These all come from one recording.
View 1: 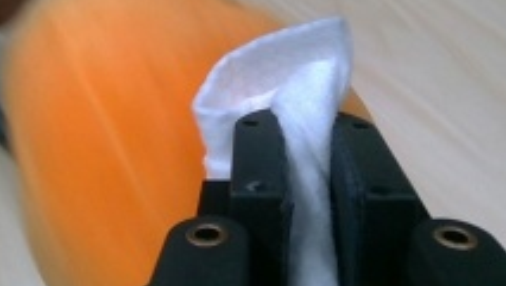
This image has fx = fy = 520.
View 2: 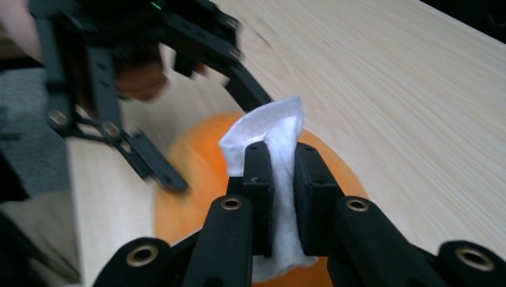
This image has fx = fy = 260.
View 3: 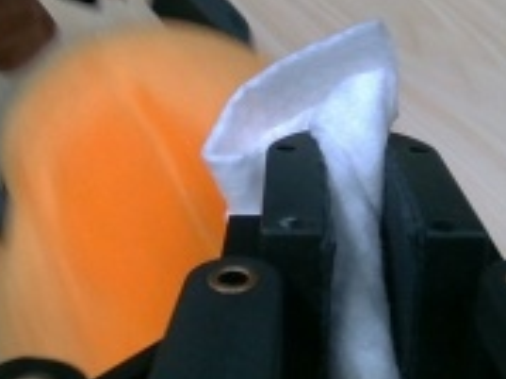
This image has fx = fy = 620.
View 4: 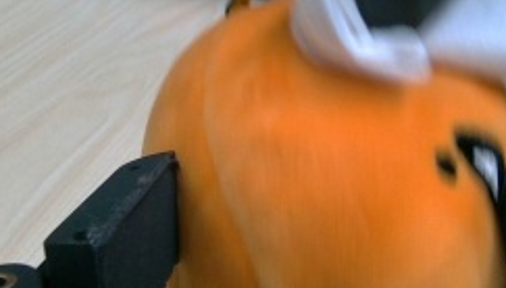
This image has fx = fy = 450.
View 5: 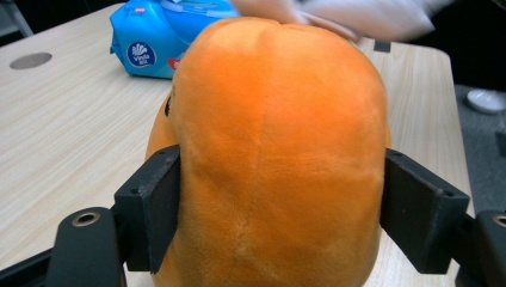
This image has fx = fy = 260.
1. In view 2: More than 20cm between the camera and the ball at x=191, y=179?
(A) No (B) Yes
A
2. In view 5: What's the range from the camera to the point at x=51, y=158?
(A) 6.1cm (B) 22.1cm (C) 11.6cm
B
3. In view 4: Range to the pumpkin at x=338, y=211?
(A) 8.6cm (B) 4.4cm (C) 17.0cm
A
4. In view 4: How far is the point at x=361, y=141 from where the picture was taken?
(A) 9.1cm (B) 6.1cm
A
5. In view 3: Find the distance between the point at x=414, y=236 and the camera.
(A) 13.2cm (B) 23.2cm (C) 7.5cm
C
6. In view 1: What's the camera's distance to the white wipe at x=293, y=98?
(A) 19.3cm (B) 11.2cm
B
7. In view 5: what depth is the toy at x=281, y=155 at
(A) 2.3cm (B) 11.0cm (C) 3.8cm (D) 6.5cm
D
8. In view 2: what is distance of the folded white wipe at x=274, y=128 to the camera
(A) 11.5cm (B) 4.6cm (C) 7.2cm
A
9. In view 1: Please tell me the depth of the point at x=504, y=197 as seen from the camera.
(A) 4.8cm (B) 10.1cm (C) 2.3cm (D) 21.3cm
D
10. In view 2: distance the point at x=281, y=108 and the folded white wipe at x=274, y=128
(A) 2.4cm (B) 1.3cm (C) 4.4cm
B
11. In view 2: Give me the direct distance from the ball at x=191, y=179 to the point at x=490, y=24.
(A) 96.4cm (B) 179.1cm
B
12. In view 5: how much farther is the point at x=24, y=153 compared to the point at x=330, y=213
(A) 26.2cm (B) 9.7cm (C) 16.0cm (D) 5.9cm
C
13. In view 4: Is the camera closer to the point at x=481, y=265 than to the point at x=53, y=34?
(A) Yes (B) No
A
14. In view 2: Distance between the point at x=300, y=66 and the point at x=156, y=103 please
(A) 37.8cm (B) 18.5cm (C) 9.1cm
B
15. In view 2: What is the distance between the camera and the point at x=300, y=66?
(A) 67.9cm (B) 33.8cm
B
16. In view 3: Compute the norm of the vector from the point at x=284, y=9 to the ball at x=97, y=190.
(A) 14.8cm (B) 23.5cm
B
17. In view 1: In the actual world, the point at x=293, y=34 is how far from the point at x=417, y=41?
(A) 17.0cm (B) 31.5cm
A
